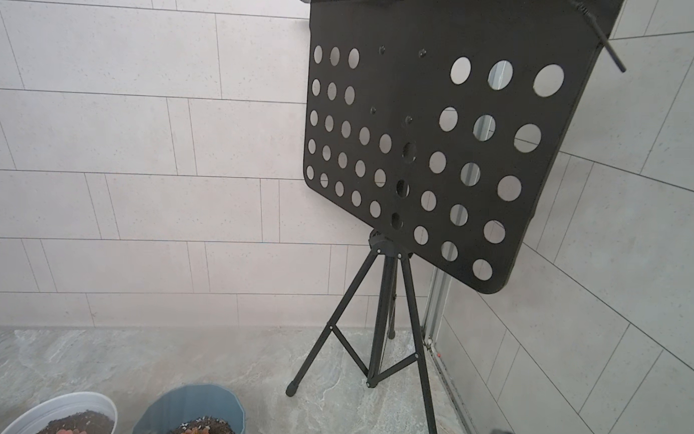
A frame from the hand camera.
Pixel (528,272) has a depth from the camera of 52.8 cm.
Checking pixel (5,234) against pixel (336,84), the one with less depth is pixel (336,84).
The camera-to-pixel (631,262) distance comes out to 38.3 cm.
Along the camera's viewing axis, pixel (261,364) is 64.7 cm out.
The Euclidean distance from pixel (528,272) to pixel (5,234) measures 96.6 cm.
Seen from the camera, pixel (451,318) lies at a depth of 74.2 cm.
